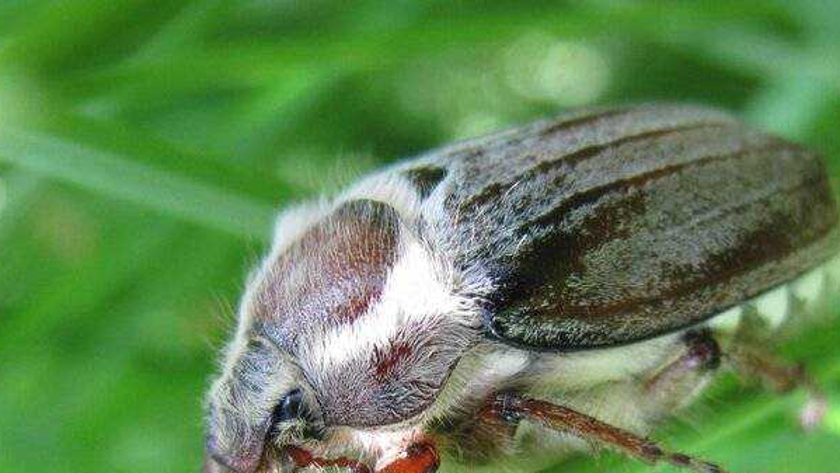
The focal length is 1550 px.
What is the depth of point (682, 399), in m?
0.056
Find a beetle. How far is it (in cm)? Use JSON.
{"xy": [516, 312], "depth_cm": 5.5}
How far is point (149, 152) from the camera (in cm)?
6.0
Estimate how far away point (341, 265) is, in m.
0.056
